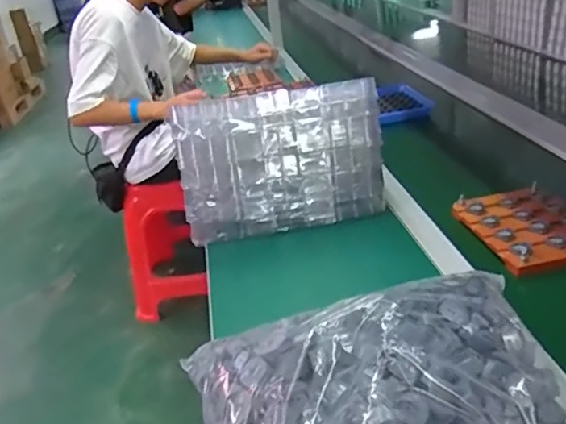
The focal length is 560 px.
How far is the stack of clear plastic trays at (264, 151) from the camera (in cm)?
81.8
